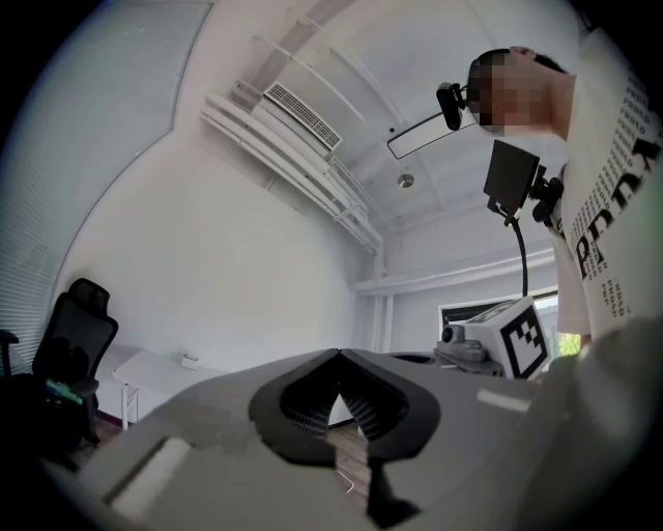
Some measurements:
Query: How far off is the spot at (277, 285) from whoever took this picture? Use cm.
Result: 156.1
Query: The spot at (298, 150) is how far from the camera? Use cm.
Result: 138.5
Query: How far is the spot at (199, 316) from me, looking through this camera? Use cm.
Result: 100.8
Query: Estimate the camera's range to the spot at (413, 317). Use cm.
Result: 187.4
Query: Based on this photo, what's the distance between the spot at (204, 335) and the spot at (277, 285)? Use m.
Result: 0.814
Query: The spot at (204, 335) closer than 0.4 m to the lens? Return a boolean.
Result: False
